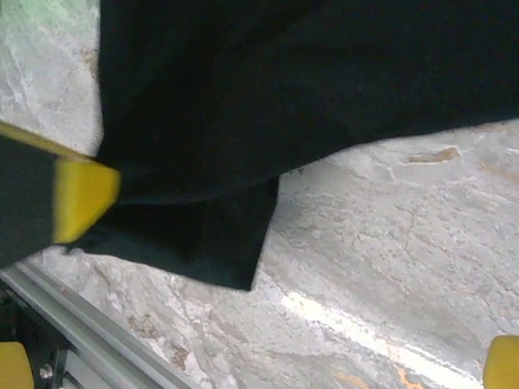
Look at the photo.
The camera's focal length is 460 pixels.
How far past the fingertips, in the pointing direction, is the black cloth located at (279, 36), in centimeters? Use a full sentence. The forward offset of the black cloth located at (279, 36) from the gripper's fingertips along the gripper's axis is 20 cm.
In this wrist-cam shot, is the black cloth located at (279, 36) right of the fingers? yes
